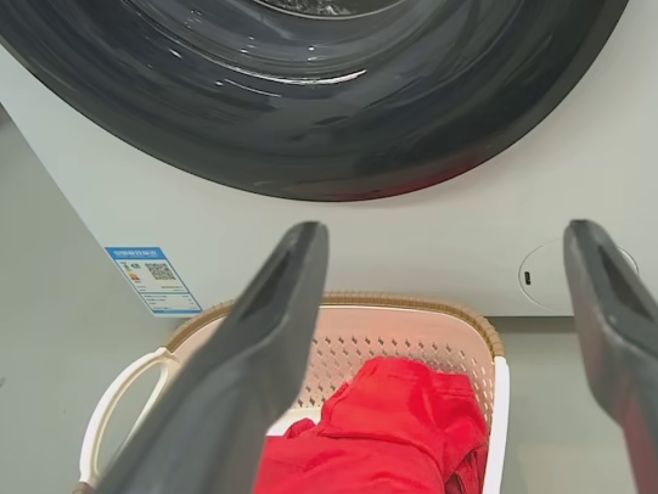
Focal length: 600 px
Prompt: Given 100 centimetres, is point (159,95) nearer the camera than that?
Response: Yes.

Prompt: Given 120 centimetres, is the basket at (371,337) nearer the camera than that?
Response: Yes.

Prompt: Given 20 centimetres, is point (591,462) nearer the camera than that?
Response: No.

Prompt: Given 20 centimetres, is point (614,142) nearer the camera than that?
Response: No.

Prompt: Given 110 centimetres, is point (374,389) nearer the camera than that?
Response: Yes.

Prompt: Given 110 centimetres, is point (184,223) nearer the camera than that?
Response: Yes.

